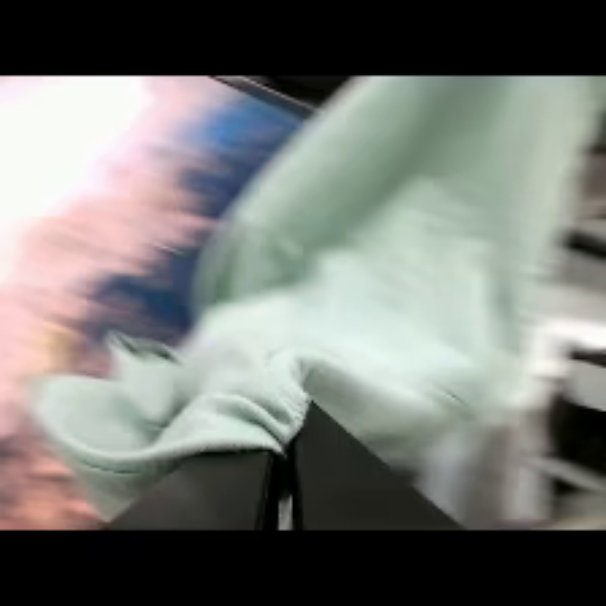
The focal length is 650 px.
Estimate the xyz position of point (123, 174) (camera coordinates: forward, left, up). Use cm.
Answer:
(97.0, 23.8, 20.8)

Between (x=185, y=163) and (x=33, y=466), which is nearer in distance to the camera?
(x=33, y=466)

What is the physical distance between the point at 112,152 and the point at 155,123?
11.6cm

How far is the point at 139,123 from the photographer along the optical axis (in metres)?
1.07

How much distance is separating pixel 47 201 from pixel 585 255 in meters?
0.88

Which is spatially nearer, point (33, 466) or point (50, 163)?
point (33, 466)

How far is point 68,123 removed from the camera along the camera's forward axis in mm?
1000

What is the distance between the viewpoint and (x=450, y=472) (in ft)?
2.50

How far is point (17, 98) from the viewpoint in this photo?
39.83 inches

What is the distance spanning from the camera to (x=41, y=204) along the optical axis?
2.934 ft

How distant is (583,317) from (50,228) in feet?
2.62

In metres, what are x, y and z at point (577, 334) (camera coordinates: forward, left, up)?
(0.967, -0.440, -0.030)

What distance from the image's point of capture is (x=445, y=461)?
2.523ft

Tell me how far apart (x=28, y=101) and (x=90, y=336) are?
470 mm

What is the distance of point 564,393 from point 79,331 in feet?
2.01

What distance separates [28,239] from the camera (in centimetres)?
84.4

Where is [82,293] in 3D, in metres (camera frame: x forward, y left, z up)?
(0.801, 0.247, 0.025)

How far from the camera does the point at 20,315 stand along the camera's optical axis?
76.8cm

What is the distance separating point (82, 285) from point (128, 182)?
8.61 inches

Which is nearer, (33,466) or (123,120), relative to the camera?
(33,466)

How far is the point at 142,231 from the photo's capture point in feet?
2.93
